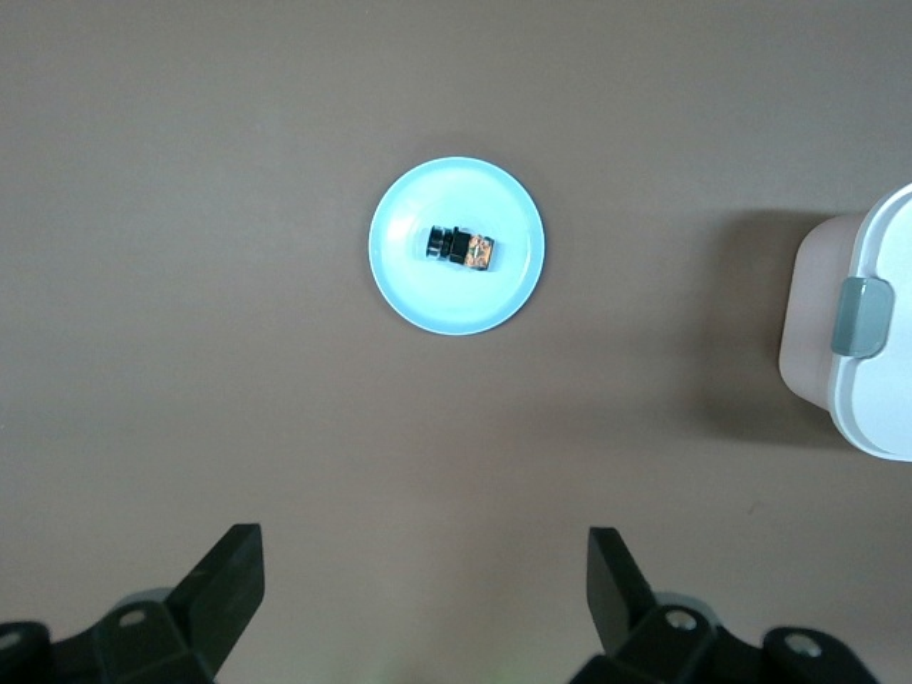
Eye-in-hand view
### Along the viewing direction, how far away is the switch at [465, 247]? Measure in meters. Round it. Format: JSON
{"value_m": 0.57}

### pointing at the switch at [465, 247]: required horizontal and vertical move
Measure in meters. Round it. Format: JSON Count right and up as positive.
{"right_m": 0.01, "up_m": 0.13}

